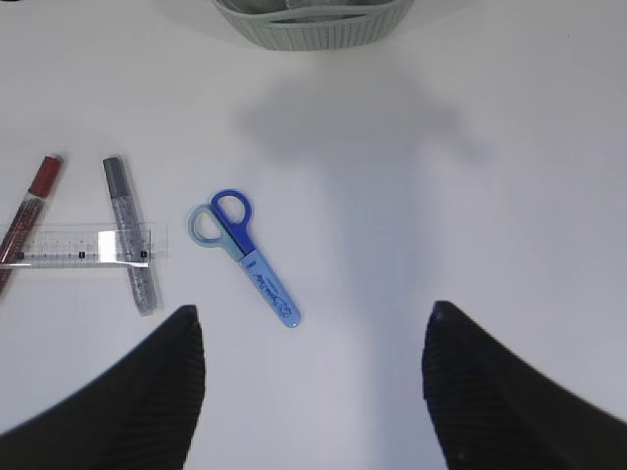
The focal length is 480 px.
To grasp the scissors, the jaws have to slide left.
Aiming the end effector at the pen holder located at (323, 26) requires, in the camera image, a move up.
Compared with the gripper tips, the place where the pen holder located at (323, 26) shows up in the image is higher.
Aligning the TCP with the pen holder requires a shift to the right.
